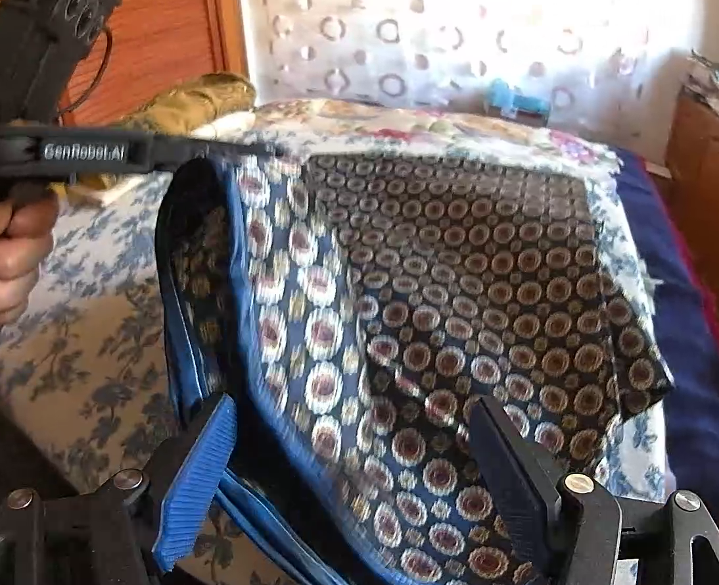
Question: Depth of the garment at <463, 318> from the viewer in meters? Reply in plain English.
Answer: About 0.226 m.

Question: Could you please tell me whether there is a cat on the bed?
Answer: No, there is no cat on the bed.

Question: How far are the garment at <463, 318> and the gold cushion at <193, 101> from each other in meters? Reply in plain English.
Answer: Looks like 0.469 m.

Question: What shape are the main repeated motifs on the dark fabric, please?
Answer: Round or oval medallions.

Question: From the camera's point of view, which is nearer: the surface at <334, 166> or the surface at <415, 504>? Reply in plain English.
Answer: the surface at <415, 504>

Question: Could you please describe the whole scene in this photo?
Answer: A dark patterned piece of fabric with blue edging is being handled on a bed with floral bedding. Black gripper parts with blue pads are visible in the foreground, and a hand holds another black device at the left. Behind the bed are a pale patterned curtain or wall covering and some wooden surfaces.

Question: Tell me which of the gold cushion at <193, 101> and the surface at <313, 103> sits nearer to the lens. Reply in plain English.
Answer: The gold cushion at <193, 101> is in front.

